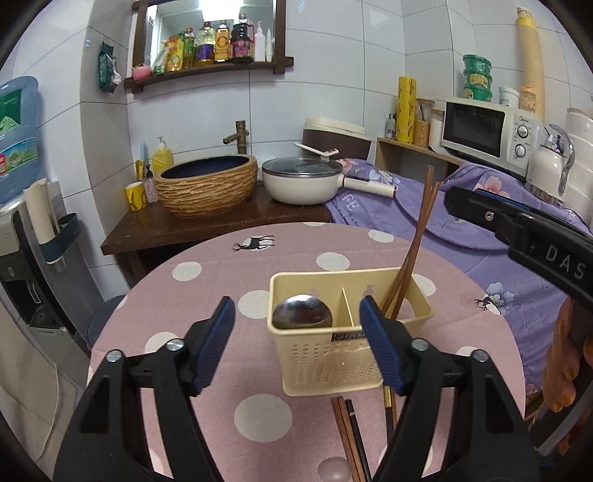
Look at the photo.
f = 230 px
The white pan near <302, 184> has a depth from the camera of 68 cm.
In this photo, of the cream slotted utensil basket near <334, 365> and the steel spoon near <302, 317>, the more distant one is the cream slotted utensil basket.
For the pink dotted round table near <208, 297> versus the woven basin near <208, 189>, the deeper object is the woven basin.
